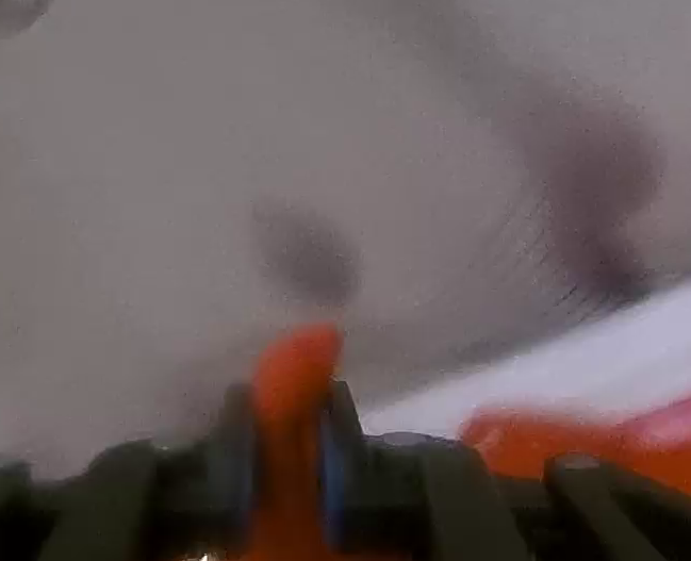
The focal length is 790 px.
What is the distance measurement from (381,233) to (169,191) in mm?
121

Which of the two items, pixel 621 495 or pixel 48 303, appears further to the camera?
pixel 48 303

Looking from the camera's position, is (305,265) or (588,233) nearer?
(588,233)

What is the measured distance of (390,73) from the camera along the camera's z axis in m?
0.366

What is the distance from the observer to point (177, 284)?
1.537ft

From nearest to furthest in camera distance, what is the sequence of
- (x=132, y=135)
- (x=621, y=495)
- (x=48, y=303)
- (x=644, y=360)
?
(x=621, y=495) → (x=644, y=360) → (x=132, y=135) → (x=48, y=303)

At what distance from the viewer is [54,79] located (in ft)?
1.326

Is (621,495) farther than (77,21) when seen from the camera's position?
No

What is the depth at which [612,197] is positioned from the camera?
34.5 cm

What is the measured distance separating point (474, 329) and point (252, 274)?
0.130 m

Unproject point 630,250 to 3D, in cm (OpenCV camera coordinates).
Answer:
(13.9, -1.3, 36.6)

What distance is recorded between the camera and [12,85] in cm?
41.0

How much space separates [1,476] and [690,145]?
1.051ft

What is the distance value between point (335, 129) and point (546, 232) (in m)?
0.119

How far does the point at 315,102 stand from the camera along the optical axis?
384mm

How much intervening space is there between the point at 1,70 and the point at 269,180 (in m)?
0.168

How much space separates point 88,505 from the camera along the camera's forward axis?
0.080 meters

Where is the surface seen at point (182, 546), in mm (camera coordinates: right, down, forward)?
(-19, 32, 88)

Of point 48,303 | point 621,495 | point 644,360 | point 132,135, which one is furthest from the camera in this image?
point 48,303

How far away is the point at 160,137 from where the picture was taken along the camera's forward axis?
1.358ft

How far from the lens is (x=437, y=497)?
0.084 meters

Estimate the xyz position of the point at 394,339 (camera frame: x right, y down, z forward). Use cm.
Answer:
(2.8, 3.4, 45.5)

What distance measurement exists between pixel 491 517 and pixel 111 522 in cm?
3.9
